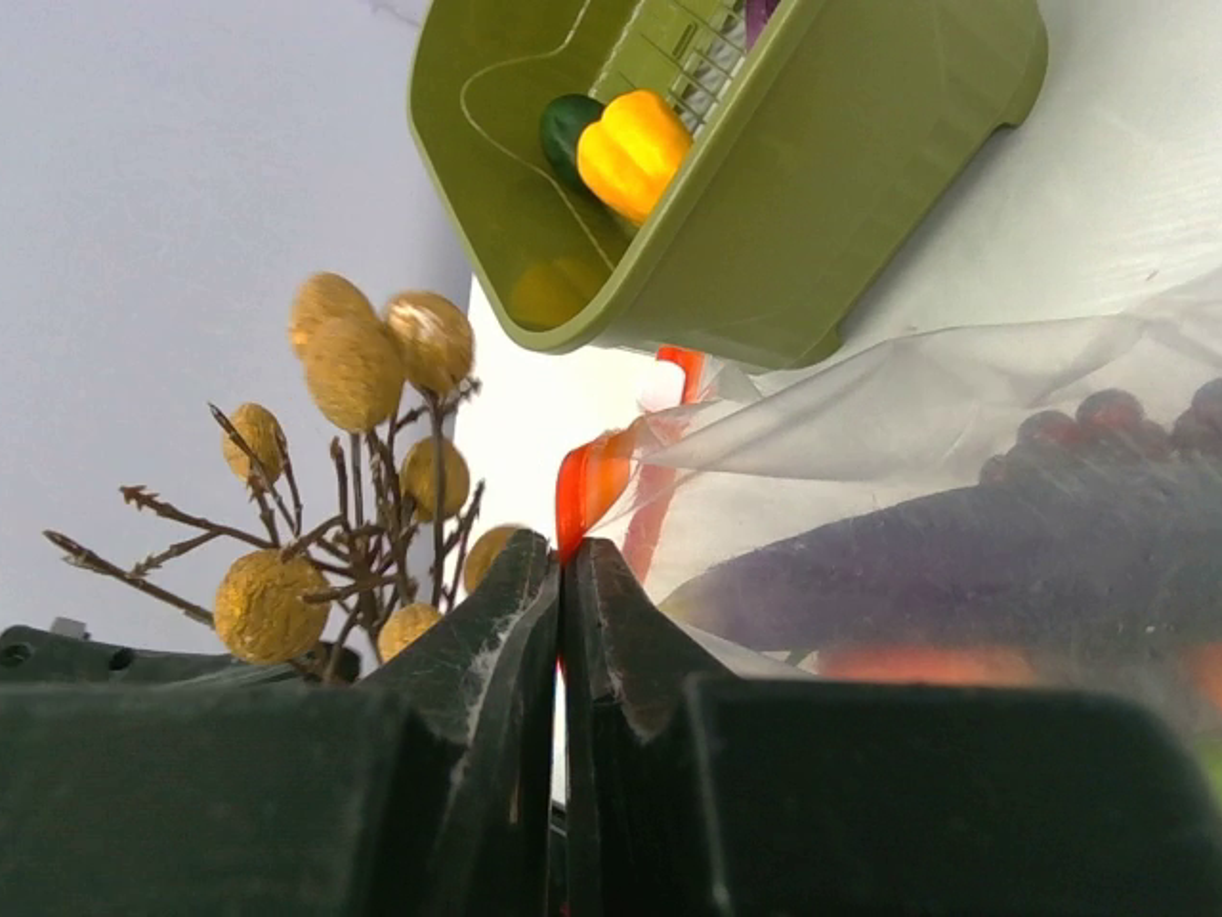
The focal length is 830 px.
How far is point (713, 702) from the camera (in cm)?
3.8
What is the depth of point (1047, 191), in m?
0.37
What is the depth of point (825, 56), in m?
0.31
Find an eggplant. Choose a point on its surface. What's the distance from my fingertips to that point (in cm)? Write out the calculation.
Where the fingertips would meet: pixel (562, 555), depth ≈ 14.9 cm
Eggplant: pixel (1137, 558), depth ≈ 30.9 cm
Forward = object depth − fingertip depth = 30.9 − 14.9 = 16.0 cm
Right of the fingertips ≈ 21.5 cm
Down from the fingertips ≈ 2.1 cm
Straight-line distance = √(forward² + right² + down²) = √(16.0² + 21.5² + 2.1²) = 26.9 cm
